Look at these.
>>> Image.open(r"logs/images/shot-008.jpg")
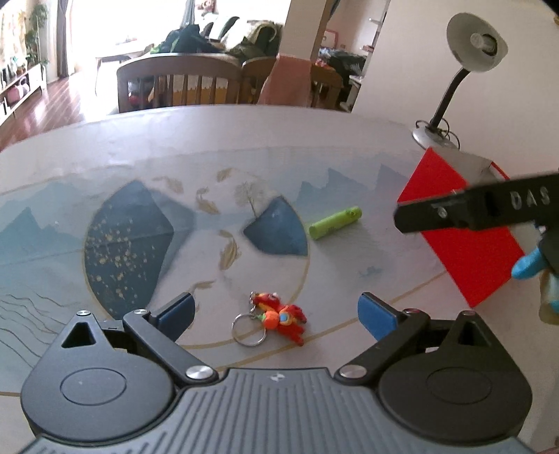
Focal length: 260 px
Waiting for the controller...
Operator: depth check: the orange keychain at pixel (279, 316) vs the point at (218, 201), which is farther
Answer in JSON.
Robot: {"result": "point at (218, 201)"}
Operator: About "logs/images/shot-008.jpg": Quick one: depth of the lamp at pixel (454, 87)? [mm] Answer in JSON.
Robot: {"result_mm": 516}
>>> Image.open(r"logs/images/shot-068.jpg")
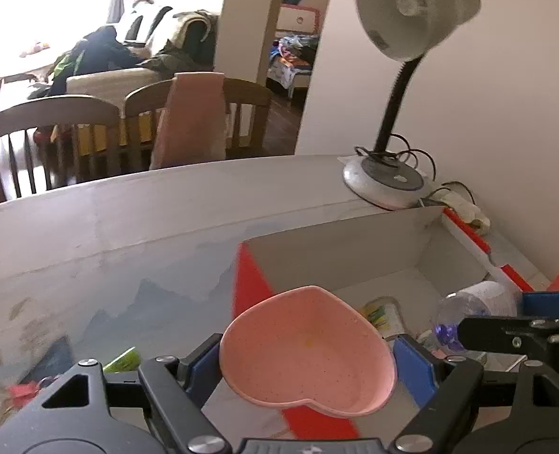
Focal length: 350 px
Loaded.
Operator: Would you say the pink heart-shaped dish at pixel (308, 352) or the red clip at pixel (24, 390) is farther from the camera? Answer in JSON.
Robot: {"result": "red clip"}
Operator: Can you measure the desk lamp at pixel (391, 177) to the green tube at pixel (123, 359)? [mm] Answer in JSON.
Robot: {"result_mm": 531}
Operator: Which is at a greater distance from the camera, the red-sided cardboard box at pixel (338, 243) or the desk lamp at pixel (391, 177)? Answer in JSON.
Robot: {"result": "desk lamp"}
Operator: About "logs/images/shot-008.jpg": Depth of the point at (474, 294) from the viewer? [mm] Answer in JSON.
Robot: {"result_mm": 258}
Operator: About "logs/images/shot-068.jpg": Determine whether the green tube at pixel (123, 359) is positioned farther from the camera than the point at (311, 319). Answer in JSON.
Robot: {"result": true}
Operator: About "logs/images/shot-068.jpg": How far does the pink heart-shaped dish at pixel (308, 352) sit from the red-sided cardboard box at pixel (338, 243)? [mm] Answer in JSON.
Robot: {"result_mm": 239}
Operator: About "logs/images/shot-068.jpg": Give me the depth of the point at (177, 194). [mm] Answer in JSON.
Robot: {"result_mm": 539}
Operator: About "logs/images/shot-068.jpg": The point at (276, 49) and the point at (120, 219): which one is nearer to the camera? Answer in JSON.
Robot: {"result": "point at (120, 219)"}
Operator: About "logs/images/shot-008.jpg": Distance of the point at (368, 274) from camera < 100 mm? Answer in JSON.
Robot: {"result": false}
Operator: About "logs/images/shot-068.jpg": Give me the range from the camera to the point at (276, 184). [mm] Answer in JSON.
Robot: {"result_mm": 602}
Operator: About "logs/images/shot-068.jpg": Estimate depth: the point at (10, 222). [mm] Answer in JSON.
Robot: {"result_mm": 429}
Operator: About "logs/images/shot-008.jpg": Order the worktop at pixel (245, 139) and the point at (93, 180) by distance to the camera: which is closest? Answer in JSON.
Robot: {"result": "point at (93, 180)"}
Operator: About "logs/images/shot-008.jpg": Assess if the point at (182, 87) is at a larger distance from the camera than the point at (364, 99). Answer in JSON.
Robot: {"result": false}
